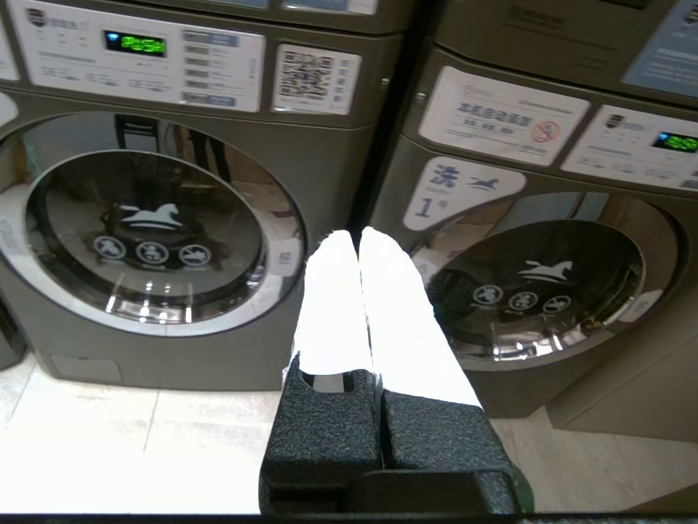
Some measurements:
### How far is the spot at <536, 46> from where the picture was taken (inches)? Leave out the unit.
22.2

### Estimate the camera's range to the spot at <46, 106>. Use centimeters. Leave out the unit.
58.9

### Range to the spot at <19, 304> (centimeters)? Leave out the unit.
92.3

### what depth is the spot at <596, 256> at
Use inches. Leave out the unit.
34.4

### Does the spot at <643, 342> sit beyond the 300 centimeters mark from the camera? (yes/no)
No.

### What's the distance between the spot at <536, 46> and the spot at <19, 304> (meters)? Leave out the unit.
1.015

